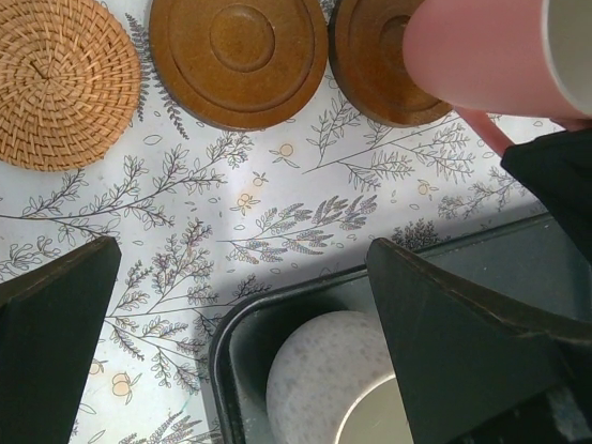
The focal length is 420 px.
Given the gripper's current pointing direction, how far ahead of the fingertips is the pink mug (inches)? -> 3.2 inches
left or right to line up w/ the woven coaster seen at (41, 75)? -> Left
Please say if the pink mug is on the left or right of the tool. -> Right
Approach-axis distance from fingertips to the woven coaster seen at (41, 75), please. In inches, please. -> 4.2 inches
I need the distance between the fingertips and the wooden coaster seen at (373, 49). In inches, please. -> 7.3 inches
